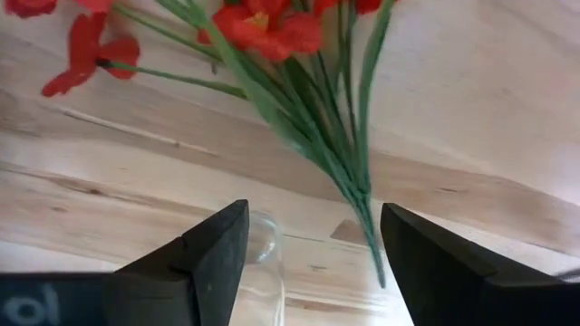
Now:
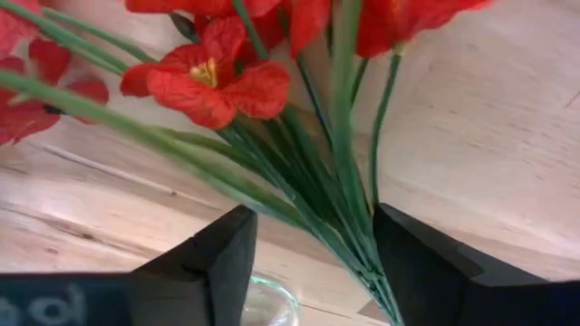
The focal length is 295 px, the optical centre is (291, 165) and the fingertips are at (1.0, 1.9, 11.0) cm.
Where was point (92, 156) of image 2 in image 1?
[104, 115]
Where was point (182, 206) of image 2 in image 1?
[184, 156]
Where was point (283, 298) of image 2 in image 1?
[270, 229]
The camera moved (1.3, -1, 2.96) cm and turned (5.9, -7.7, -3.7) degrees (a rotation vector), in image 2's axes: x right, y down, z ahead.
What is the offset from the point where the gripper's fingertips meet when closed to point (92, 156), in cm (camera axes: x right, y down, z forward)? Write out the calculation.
Same point in image 1: (104, 115)
Lens distortion: small
Without the rotation = (104, 115) rotated by (-5.9, 7.7, 3.7) degrees = (160, 138)
Disparity in x = 160 - 92 = 68 px
Pixels from centre = 160 - 291 = -131 px
Depth = (focal length * move right - pixels from centre * move ahead) / disparity = (295 * 1.3 - (-131) * 2.96) / 68 = (383.5 - (-387.76)) / 68 = 771.26 / 68 = 11.3 cm
Right of the camera = (x - centre x) * depth / focal length = (92 - 291) * 11.3 / 295 = -7.6 cm
Down from the camera = (y - centre y) * depth / focal length = (156 - 165) * 11.3 / 295 = -0.3 cm
Offset = (right, down, depth) - fingertips = (-7.6, -0.3, 11.3) - (1.0, 1.9, 11.0) = (-8.6, -2.2, 0.3) cm
Between the fingers? no
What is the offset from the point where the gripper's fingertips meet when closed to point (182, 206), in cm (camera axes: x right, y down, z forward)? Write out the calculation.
Same point in image 1: (184, 156)
Lens distortion: small
Without the rotation = (184, 156) rotated by (-5.9, 7.7, 3.7) degrees = (227, 181)
Disparity in x = 227 - 182 = 45 px
Pixels from centre = 227 - 291 = -64 px
Depth = (focal length * move right - pixels from centre * move ahead) / disparity = (295 * 1.3 - (-64) * 2.96) / 45 = (383.5 - (-189.44)) / 45 = 572.94 / 45 = 12.7 cm
Right of the camera = (x - centre x) * depth / focal length = (182 - 291) * 12.7 / 295 = -4.7 cm
Down from the camera = (y - centre y) * depth / focal length = (206 - 165) * 12.7 / 295 = 1.8 cm
Offset = (right, down, depth) - fingertips = (-4.7, 1.8, 12.7) - (1.0, 1.9, 11.0) = (-5.7, -0.1, 1.7) cm
Between the fingers? no
